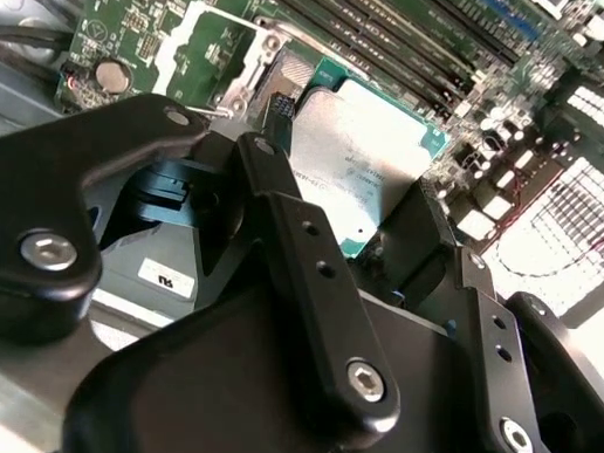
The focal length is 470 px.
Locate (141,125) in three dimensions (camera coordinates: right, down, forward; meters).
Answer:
(-0.034, -0.021, 0.099)

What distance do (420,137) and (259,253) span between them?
75 millimetres

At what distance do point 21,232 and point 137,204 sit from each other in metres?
0.041

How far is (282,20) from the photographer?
0.950 ft

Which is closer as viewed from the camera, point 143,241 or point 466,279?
point 466,279

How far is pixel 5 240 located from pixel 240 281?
4.5 centimetres

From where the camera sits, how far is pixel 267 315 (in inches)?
3.05

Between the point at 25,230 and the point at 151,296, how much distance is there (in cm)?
18.6

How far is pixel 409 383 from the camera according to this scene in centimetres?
8.0

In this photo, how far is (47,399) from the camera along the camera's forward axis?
0.060m

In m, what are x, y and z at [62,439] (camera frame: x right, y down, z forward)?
(-0.029, 0.026, 0.056)

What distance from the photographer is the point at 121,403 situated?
5.5cm

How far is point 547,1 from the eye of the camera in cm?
21.7

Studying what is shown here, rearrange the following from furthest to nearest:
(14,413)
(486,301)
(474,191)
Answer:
1. (474,191)
2. (486,301)
3. (14,413)

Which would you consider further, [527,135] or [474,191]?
[474,191]

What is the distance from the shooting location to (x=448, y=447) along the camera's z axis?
0.073 m

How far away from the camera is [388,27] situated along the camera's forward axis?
289mm

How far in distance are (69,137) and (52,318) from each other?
0.037 meters

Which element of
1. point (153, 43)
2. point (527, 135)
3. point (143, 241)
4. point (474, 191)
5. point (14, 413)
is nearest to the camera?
point (14, 413)

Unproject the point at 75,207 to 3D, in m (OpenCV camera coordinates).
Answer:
(-0.035, -0.003, 0.072)

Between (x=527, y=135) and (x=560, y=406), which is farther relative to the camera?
(x=527, y=135)

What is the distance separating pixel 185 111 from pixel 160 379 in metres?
0.072

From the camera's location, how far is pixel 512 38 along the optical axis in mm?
292
